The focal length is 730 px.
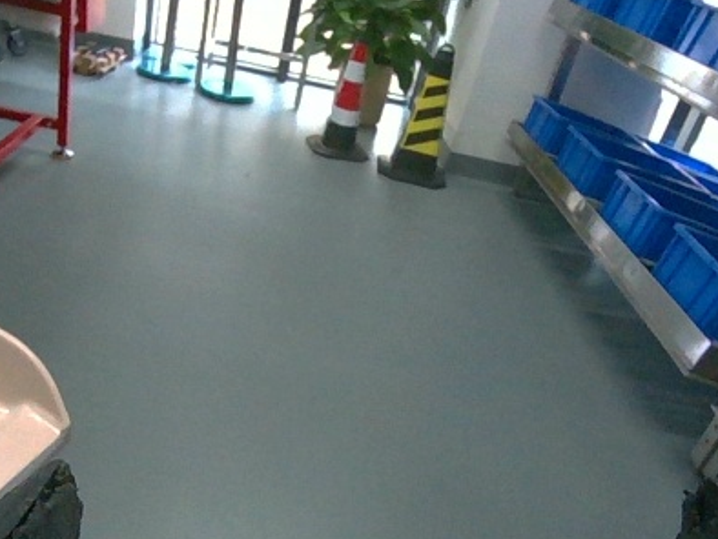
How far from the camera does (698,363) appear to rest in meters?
1.89

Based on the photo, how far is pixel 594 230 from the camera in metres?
2.57

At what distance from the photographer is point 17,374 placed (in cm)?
27.3

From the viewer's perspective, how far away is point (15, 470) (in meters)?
0.24
